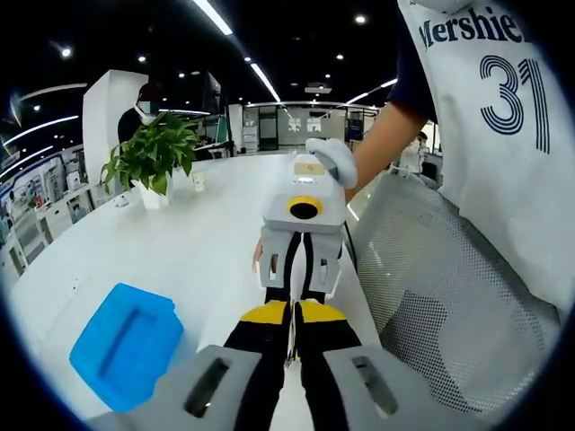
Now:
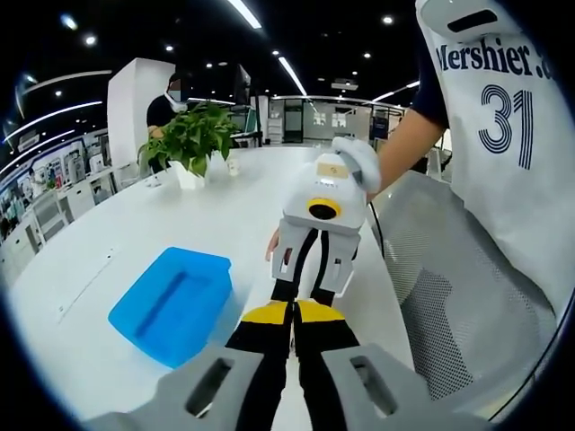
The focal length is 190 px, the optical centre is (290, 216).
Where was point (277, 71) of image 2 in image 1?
[250, 78]
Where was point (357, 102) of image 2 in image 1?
[331, 106]
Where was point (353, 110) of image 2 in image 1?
[328, 114]
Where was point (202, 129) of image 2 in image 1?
[160, 144]
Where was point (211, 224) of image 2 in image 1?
[168, 250]
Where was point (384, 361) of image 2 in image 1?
on the gripper
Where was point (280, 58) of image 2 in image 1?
[252, 65]
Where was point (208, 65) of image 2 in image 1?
[181, 75]
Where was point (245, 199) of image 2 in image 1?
[207, 218]
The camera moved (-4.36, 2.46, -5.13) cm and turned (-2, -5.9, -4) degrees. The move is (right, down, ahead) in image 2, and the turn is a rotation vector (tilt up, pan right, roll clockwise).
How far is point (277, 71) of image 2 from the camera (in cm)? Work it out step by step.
In image 1: (250, 78)
Lens distortion: too large to triangulate
Estimated depth: about 383.7 cm
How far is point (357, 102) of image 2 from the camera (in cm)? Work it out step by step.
In image 1: (331, 106)
Lens distortion: too large to triangulate
Estimated depth: about 494.9 cm
